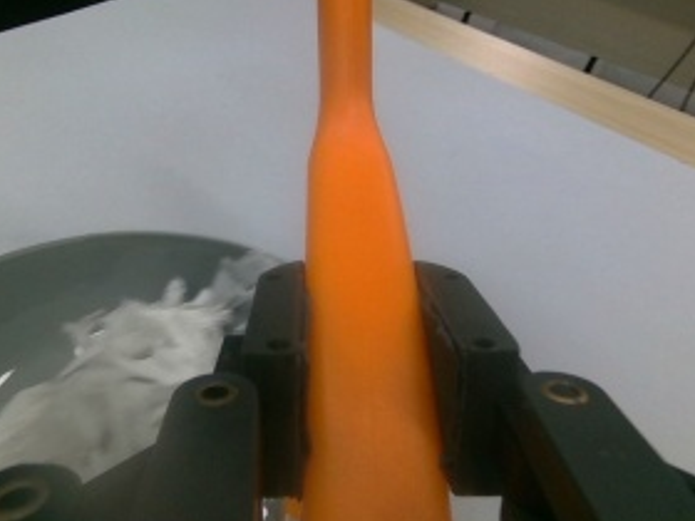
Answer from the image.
Question: distance camera the spot at pixel x=577, y=43
1: 96.3 inches
2: 28.3 inches
3: 15.3 inches
4: 52.2 inches
Answer: 4: 52.2 inches

Question: How much distance separates the camera from the spot at pixel x=557, y=43?
1: 35.2 inches
2: 54.5 inches
3: 84.5 inches
Answer: 2: 54.5 inches

Question: Which sits in front relative to the camera, the spot at pixel x=351, y=231 or the spot at pixel x=651, y=410?
1: the spot at pixel x=351, y=231
2: the spot at pixel x=651, y=410
Answer: 1: the spot at pixel x=351, y=231

Question: The spot at pixel x=95, y=60 — depth?
1: 9.4 inches
2: 6.4 inches
3: 13.7 inches
Answer: 3: 13.7 inches

Question: Report the depth value at the spot at pixel x=147, y=184.
1: 5.9 inches
2: 10.5 inches
Answer: 2: 10.5 inches

Question: How far is the spot at pixel x=351, y=231 away from the spot at pixel x=557, y=43?
1: 57.5 inches
2: 83.7 inches
Answer: 1: 57.5 inches

Question: Camera distance of the spot at pixel x=532, y=393?
1: 1.0 inches
2: 1.7 inches
3: 2.8 inches
Answer: 3: 2.8 inches

Question: If you measured straight from the spot at pixel x=577, y=43 to the spot at pixel x=532, y=393 with a ruler, what would you get?
1: 57.4 inches
2: 29.3 inches
Answer: 1: 57.4 inches

